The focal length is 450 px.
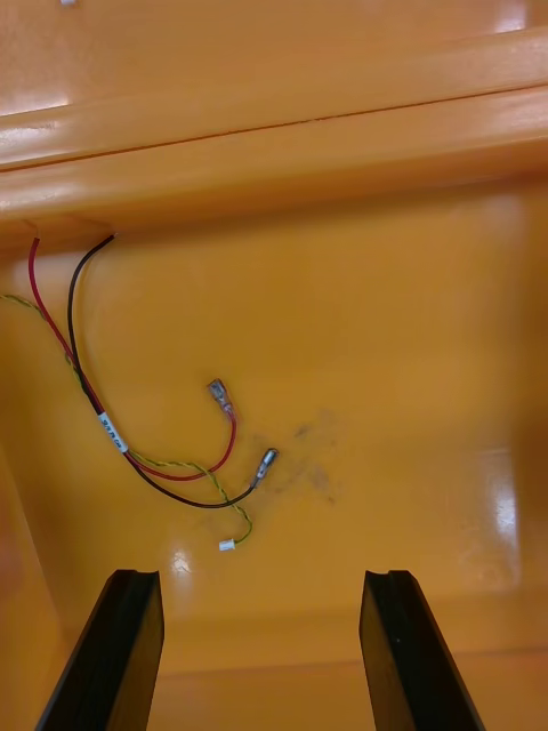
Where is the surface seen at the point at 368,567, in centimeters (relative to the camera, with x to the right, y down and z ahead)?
(5.8, 11.3, 25.2)

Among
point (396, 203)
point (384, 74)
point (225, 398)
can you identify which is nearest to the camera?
point (384, 74)

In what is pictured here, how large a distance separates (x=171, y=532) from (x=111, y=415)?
7.5 centimetres

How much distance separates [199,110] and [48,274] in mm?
120

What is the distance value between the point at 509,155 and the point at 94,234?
0.560 ft

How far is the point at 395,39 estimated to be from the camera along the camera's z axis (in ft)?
0.605

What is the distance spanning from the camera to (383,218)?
0.668ft

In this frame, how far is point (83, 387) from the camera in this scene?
0.227m

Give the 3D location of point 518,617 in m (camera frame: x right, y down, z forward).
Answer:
(0.148, 0.146, 0.258)

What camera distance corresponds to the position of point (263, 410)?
22.9 cm

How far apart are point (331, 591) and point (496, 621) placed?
9.8 centimetres

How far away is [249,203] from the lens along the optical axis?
18.4cm

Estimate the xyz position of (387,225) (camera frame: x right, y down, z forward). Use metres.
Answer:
(0.056, -0.063, 0.204)

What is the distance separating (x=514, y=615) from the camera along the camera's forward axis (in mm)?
258

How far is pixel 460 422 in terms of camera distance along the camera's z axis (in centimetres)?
22.7

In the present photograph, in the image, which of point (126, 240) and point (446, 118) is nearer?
point (446, 118)

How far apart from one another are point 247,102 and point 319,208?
0.245 feet

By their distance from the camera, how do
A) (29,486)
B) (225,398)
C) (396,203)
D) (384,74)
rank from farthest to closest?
(29,486) → (225,398) → (396,203) → (384,74)

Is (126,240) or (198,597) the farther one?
(198,597)

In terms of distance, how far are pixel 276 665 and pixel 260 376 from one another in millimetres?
184

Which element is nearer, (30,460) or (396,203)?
(396,203)

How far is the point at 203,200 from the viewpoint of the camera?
0.161m

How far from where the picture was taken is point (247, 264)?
0.211 metres
